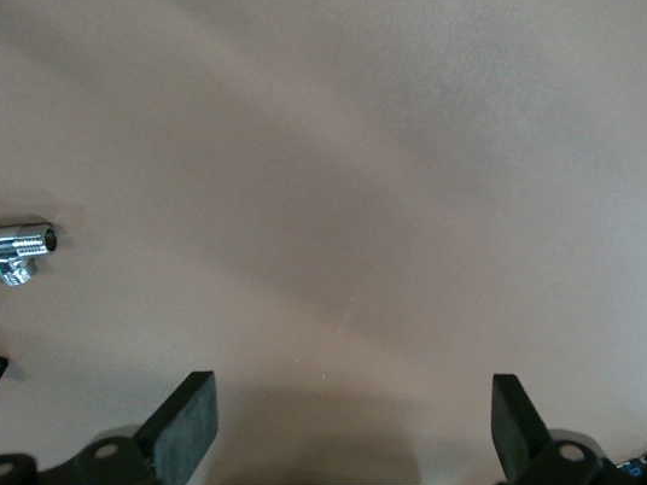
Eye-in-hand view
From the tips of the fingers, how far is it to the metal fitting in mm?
about 243 mm

